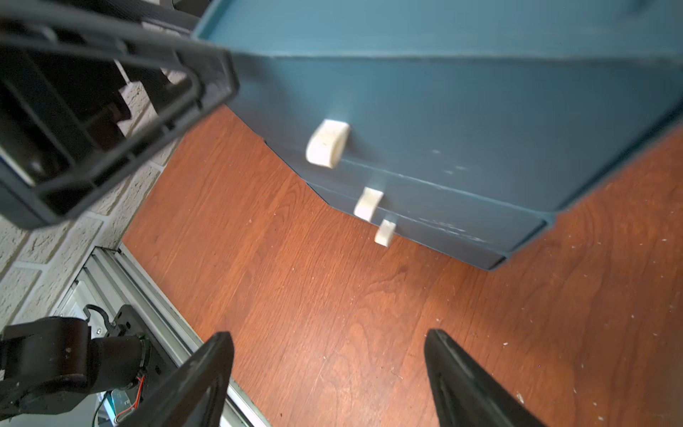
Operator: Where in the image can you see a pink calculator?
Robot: Not in frame
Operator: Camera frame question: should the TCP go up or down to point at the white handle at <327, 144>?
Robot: Up
